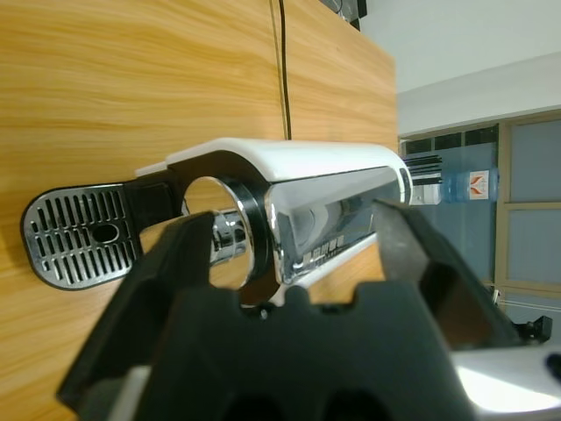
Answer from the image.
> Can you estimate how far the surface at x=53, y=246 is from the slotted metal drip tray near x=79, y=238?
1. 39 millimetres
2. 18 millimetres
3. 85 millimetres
2
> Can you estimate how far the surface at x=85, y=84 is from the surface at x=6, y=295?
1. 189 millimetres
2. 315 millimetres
1
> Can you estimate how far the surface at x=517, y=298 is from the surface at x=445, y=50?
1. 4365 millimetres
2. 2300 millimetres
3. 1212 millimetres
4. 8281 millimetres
2
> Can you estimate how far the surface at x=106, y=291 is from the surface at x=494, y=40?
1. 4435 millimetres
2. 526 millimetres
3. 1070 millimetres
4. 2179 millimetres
4
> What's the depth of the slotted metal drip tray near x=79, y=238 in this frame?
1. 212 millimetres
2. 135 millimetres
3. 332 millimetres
1
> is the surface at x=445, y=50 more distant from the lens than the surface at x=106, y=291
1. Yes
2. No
1
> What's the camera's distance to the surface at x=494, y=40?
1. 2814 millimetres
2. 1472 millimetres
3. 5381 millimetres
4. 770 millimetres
2
